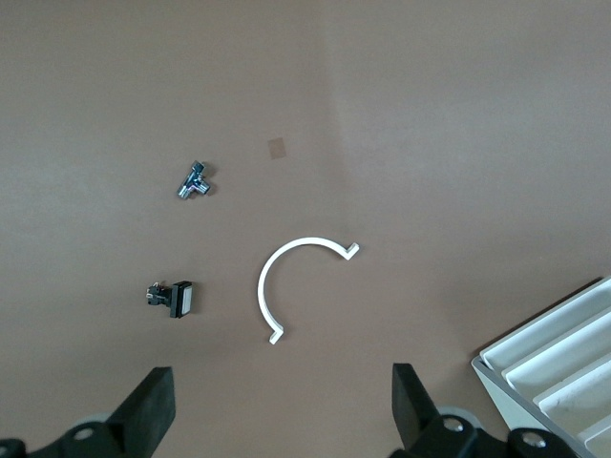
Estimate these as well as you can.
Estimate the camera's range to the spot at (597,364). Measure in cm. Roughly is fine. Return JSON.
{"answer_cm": 45}
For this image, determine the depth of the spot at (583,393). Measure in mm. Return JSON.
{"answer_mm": 448}
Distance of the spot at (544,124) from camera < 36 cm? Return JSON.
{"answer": false}
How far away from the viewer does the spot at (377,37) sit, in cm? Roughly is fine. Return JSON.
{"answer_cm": 56}
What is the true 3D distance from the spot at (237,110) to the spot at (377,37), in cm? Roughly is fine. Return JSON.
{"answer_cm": 24}
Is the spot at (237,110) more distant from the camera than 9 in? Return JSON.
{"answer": true}
